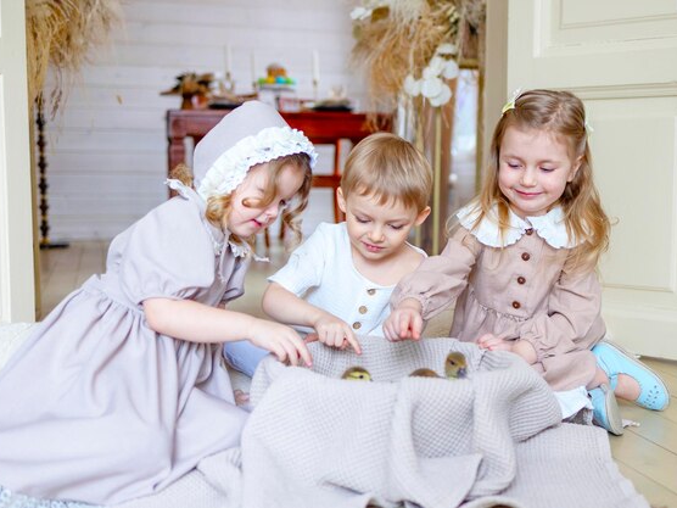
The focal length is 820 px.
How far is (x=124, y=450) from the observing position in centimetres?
126

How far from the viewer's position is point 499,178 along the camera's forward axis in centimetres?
181

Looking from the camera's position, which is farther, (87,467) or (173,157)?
(173,157)

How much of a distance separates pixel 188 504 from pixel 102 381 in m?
0.27

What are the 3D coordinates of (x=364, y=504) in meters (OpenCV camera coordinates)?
(0.04, 0.36, 1.16)

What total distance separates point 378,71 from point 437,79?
0.29 m

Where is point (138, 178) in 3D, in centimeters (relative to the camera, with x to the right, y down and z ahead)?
(-138, -52, 561)

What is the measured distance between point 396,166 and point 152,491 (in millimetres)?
794

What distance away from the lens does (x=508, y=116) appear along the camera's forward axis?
1.80m

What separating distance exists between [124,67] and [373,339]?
14.3ft

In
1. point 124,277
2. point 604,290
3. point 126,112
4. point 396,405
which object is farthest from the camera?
point 126,112

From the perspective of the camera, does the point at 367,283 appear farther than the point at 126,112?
No

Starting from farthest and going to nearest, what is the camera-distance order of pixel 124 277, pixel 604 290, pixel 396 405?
pixel 604 290 > pixel 124 277 > pixel 396 405

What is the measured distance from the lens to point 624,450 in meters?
1.54

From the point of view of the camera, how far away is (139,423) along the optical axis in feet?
4.26

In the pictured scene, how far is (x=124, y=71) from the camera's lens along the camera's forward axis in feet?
17.9

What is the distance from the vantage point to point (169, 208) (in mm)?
1436

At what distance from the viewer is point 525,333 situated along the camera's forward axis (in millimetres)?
1804

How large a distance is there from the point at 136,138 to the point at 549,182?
14.0ft

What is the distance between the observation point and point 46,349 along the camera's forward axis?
1.41 m

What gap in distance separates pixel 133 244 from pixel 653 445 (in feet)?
3.42

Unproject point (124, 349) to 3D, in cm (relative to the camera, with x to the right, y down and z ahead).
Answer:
(-37, 17, 143)

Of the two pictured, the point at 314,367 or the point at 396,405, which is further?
the point at 314,367
